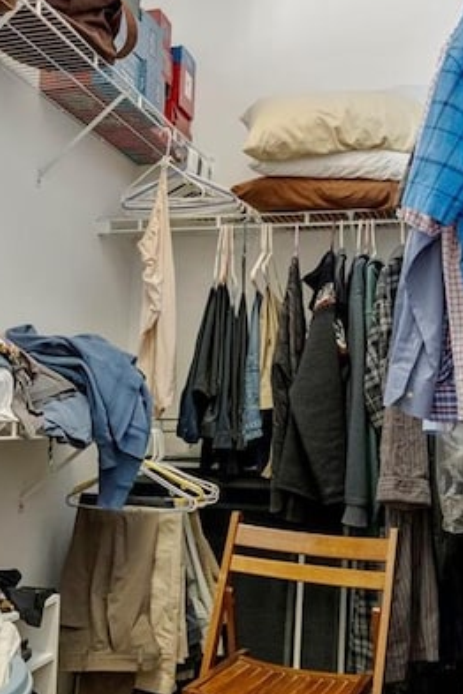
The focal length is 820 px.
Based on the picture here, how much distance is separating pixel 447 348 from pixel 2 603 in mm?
1076

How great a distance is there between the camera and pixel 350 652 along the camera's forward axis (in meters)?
2.64

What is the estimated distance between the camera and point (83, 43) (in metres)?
2.25

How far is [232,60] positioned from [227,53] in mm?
40

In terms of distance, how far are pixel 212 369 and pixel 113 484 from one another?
85 cm

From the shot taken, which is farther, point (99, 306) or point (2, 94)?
point (99, 306)

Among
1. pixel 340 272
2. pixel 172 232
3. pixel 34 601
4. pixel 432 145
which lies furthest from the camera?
pixel 172 232

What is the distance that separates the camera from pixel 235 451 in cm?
287

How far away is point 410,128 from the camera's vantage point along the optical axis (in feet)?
10.0

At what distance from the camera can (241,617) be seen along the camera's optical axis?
2.74m

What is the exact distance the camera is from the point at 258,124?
10.2 feet

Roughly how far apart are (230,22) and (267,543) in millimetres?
2339

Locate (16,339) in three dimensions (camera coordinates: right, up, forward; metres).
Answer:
(-0.58, 0.01, 2.20)

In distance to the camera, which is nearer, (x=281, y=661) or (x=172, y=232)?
(x=281, y=661)

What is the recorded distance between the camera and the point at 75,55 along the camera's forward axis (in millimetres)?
2370

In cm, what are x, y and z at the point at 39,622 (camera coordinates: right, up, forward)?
(-48, -70, 196)

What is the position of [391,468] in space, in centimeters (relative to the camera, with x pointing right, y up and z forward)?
(48, -38, 250)

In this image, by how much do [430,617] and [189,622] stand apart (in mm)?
756

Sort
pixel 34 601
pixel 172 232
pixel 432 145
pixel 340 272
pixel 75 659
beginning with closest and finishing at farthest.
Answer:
pixel 432 145, pixel 34 601, pixel 75 659, pixel 340 272, pixel 172 232

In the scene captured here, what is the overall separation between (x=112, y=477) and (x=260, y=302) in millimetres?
1102

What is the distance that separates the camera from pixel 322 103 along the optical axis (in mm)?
3047

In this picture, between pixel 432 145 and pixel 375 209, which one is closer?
pixel 432 145

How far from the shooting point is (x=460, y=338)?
57.5 inches
